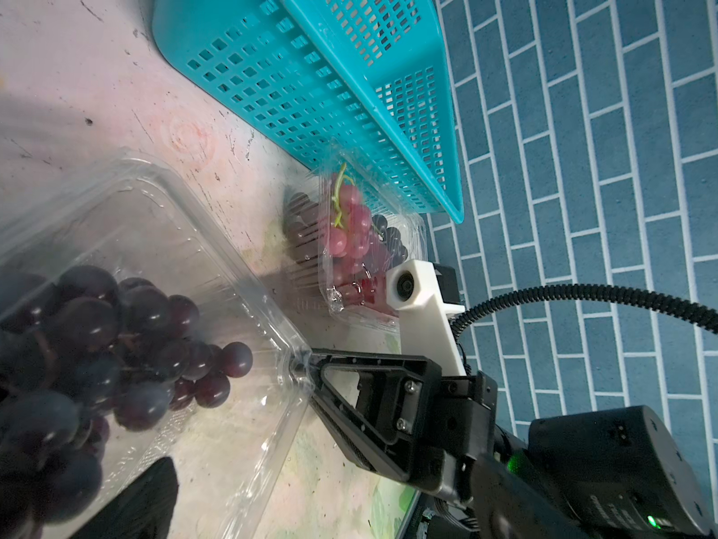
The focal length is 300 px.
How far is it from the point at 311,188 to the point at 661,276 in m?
0.52

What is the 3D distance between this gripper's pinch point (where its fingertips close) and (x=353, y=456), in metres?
0.10

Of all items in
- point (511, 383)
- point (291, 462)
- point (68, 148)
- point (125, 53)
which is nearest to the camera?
point (68, 148)

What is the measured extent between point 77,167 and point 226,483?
0.18m

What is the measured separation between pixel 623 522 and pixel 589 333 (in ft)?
1.50

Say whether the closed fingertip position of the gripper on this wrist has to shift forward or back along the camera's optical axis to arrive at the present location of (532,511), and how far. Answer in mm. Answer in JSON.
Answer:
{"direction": "back", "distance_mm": 24}

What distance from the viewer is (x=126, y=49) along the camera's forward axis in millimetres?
164

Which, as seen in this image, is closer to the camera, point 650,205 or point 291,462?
point 291,462

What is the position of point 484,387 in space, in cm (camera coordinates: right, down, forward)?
(6.3, 5.7, 16.0)

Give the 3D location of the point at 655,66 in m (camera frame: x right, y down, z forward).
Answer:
(0.385, -0.249, 0.464)

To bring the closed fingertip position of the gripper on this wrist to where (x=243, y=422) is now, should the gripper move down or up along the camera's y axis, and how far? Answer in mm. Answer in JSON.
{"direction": "down", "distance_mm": 40}

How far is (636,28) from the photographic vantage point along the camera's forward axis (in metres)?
0.47

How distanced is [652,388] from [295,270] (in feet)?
1.94

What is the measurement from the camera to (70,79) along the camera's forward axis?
0.14 meters

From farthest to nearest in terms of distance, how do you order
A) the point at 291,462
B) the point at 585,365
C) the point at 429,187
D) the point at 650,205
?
the point at 585,365
the point at 650,205
the point at 429,187
the point at 291,462

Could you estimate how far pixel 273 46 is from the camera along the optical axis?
0.16 m

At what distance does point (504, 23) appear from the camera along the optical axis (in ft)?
1.73

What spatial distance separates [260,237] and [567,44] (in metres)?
0.54

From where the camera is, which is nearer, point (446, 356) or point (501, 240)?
point (446, 356)

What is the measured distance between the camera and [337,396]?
0.16 m

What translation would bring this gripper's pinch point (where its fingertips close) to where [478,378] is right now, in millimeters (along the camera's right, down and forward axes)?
(72, -2, 70)

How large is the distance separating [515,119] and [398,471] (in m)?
0.56

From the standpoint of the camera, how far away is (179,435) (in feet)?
0.50

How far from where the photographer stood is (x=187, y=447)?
15.5 cm

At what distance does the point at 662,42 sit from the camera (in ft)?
1.50

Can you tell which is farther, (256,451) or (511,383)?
(511,383)

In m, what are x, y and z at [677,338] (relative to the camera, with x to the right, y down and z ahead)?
(0.458, 0.095, 0.491)
